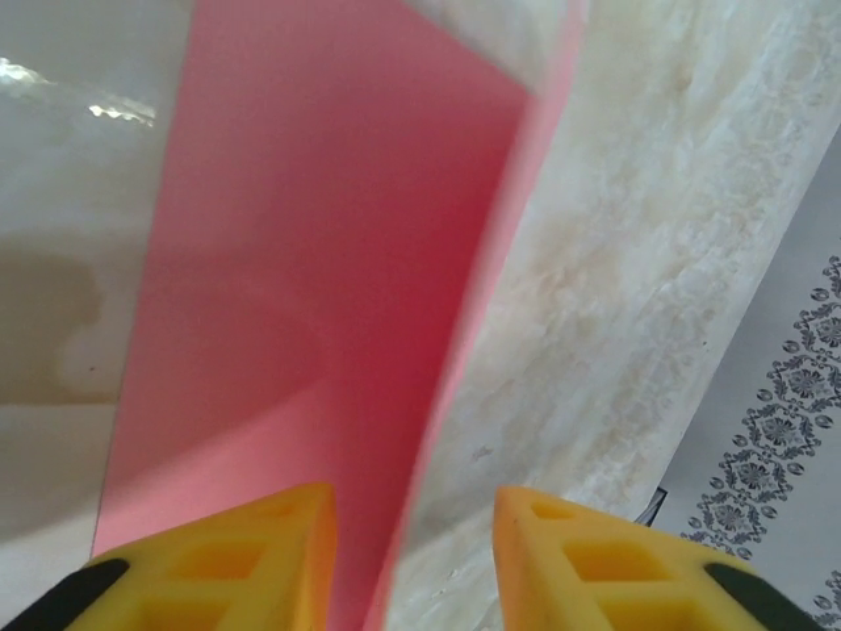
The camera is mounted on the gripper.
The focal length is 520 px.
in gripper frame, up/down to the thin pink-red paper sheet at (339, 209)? up by 1.9 in
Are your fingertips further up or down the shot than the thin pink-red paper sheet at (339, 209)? down
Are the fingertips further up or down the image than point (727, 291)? down
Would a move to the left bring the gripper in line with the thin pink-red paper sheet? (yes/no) yes
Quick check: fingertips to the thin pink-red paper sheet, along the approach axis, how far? approximately 1.1 in
